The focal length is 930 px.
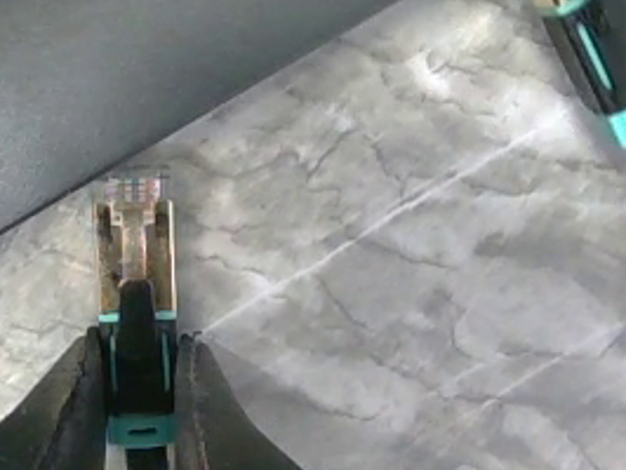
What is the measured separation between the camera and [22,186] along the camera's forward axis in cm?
11.7

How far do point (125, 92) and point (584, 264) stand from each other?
79 mm

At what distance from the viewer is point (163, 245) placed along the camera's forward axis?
0.14 metres

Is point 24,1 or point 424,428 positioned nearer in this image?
point 24,1

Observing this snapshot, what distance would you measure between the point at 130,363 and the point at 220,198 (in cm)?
2.9

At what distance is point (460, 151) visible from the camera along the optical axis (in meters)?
0.15

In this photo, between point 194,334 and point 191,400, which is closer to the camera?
point 191,400

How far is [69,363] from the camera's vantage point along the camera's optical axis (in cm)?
12.9

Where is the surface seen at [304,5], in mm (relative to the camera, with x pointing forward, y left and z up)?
(113, 1, 28)

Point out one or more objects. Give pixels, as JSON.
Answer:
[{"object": "clear-tipped plug", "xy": [137, 224]}]

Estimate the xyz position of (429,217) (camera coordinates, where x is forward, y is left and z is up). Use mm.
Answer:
(148, -18, 3)

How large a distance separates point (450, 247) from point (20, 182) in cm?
6.8

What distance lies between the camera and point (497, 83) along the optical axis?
0.14 meters

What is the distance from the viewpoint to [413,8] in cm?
14.0

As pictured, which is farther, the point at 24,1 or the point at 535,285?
the point at 535,285

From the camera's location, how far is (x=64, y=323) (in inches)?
5.75

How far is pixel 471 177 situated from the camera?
14.7 cm

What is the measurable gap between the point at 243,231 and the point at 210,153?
0.01 m
